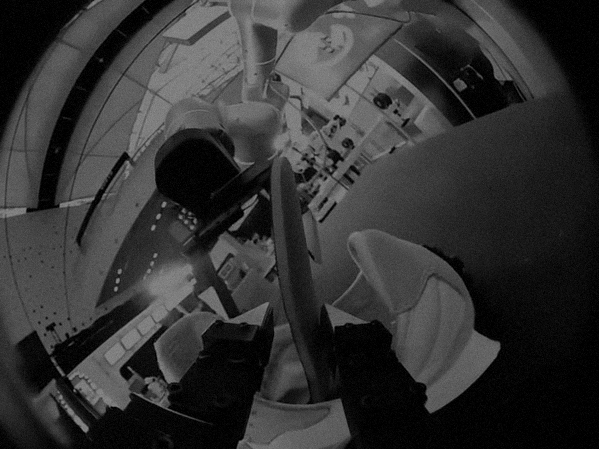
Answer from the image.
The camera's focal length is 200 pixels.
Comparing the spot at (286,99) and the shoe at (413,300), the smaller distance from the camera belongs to the shoe at (413,300).
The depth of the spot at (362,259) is 8.4 cm.
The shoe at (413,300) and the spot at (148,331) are 680.5 cm apart.
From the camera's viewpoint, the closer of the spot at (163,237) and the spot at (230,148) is the spot at (230,148).
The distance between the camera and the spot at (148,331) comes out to 409.9 cm.
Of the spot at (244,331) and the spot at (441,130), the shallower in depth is the spot at (244,331).
